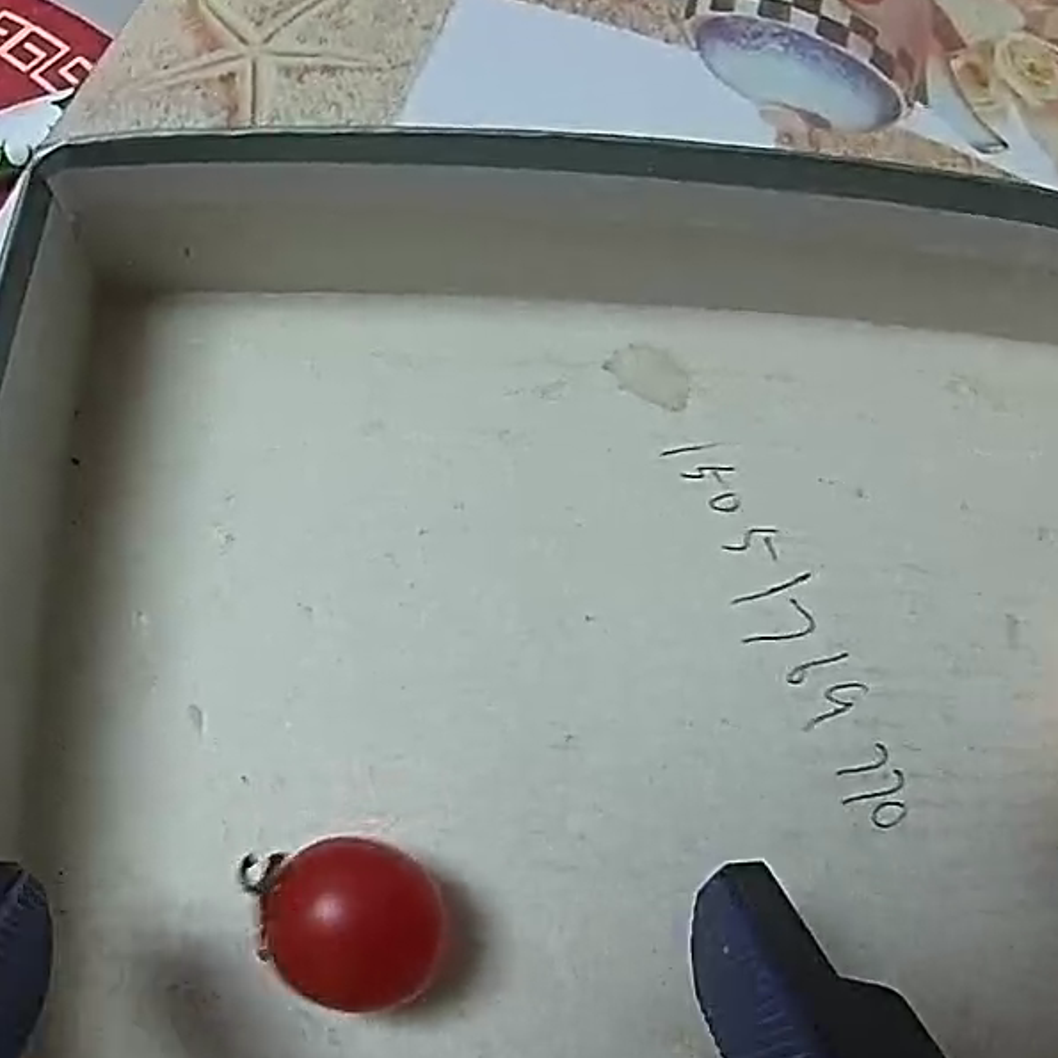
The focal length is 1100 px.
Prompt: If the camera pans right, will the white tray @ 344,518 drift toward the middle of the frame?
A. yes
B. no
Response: B.

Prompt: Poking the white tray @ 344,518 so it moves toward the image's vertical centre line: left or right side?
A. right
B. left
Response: B.

